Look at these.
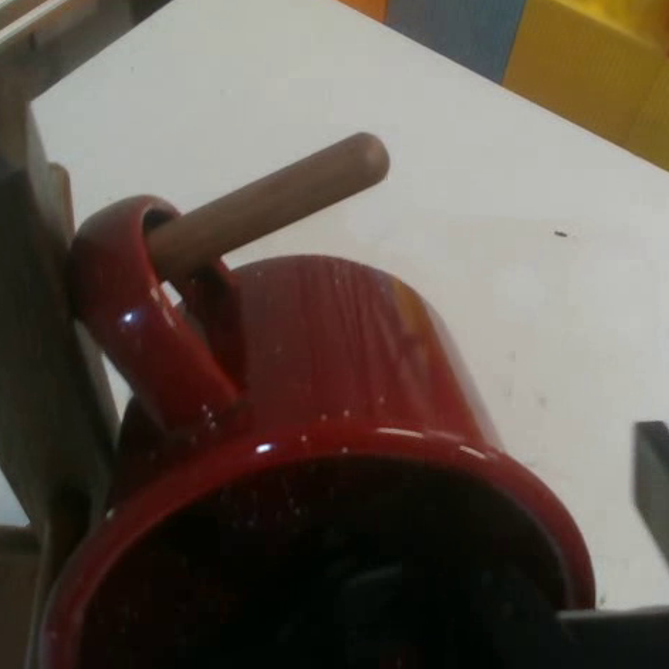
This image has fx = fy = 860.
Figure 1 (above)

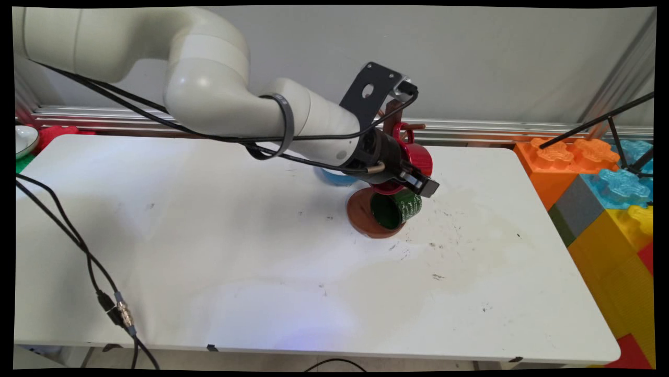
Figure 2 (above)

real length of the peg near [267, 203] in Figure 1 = 4.5 cm
